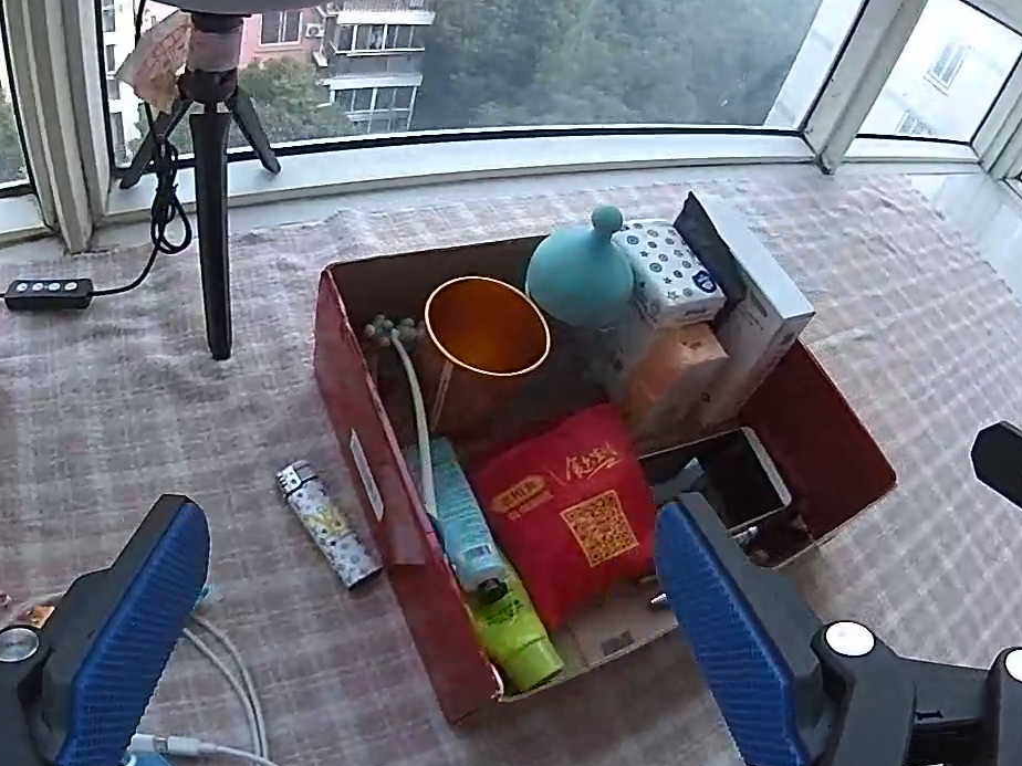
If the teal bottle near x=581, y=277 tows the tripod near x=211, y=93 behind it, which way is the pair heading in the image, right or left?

Right

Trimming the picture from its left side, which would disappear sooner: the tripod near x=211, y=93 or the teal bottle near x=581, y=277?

The tripod

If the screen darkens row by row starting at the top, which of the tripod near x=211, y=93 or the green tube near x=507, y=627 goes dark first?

The tripod

